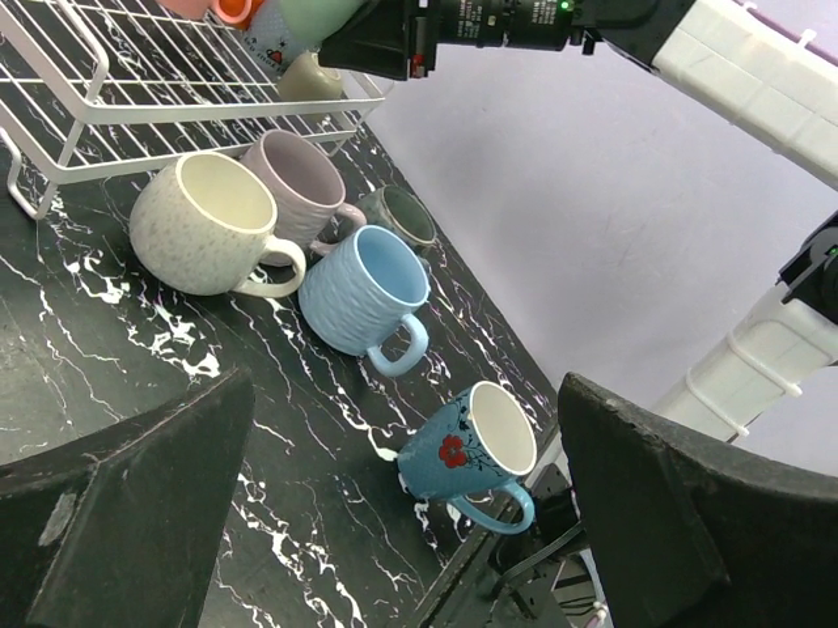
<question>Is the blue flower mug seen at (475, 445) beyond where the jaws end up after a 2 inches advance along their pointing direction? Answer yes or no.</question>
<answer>Yes</answer>
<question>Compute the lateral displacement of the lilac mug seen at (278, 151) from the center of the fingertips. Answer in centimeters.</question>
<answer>left by 12.4</answer>
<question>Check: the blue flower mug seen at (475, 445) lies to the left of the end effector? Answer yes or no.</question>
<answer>No</answer>
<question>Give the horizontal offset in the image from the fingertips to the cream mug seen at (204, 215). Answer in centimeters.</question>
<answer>left by 13.6</answer>
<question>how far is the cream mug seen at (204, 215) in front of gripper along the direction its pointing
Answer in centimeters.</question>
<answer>18.9</answer>
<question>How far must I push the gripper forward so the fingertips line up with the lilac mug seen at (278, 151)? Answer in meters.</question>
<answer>0.344</answer>
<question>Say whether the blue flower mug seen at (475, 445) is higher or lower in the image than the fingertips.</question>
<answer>Lower</answer>
